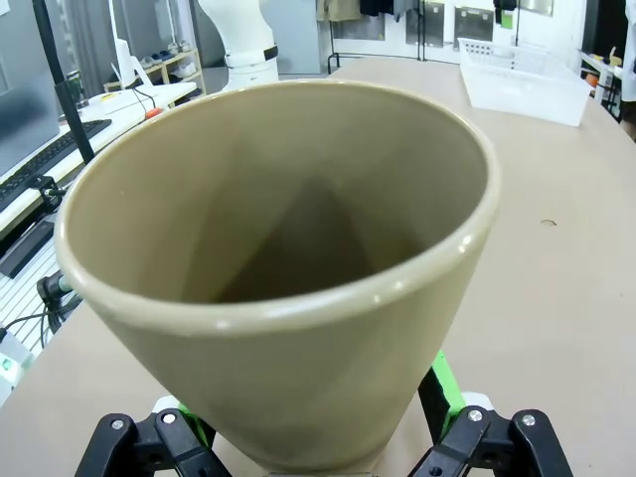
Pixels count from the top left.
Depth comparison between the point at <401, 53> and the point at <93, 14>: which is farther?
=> point at <401, 53>
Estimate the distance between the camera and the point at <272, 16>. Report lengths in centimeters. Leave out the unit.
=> 315.3
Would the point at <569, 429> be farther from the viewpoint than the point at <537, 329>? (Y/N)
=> N.
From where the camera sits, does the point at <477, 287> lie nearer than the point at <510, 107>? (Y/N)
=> Y.
